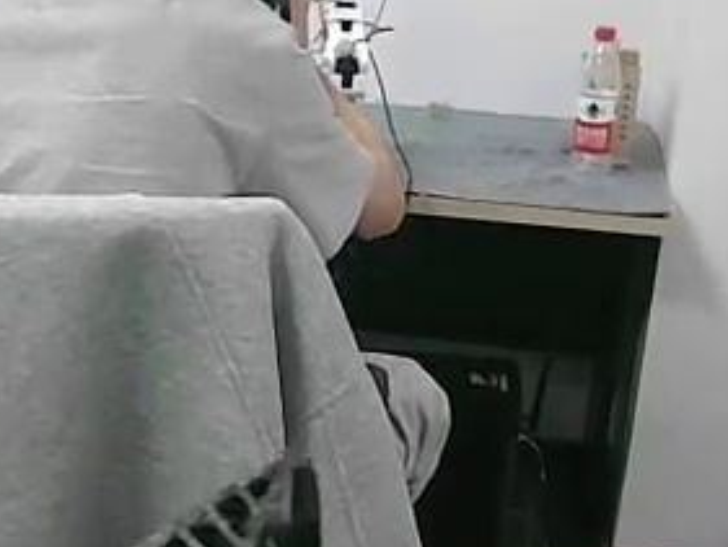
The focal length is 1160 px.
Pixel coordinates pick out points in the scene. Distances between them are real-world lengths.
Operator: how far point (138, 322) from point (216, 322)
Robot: 43 mm.
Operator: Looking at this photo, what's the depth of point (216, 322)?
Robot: 654 mm.
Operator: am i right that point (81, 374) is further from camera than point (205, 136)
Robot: No.
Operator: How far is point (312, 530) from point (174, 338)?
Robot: 539 mm.
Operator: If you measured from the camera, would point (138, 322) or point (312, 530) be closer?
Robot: Point (312, 530).
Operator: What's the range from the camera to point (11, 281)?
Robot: 648 mm.
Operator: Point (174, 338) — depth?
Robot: 655 mm.
